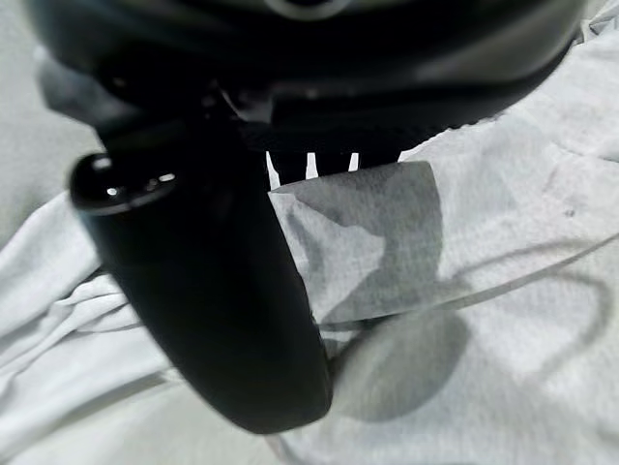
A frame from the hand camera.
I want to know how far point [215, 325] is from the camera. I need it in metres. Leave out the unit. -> 0.077
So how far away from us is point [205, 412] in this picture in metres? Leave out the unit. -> 0.118
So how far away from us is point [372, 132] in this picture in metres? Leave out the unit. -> 0.075
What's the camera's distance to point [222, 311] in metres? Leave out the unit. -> 0.075
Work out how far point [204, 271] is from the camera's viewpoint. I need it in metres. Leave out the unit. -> 0.069
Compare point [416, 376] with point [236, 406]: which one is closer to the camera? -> point [236, 406]
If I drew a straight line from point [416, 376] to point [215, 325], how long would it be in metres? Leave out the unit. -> 0.086
